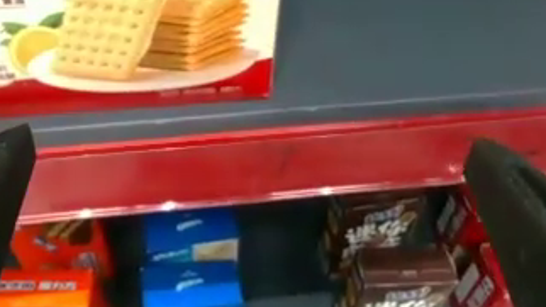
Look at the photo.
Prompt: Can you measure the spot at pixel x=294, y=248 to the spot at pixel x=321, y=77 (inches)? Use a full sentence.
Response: Measured point to point, the spot at pixel x=294, y=248 and the spot at pixel x=321, y=77 are 16.8 in apart.

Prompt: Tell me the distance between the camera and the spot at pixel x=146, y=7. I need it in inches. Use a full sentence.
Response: The camera depth at the spot at pixel x=146, y=7 is 10.6 in.

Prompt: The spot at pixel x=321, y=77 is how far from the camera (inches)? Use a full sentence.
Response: From the lens, the spot at pixel x=321, y=77 is about 13.3 in away.

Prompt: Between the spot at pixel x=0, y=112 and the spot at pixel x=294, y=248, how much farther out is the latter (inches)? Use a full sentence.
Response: Depth-wise, the spot at pixel x=294, y=248 exceeds the spot at pixel x=0, y=112 by 16.9 in.

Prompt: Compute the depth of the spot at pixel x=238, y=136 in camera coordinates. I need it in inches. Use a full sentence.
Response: The camera is separated from the spot at pixel x=238, y=136 by 12.3 in.

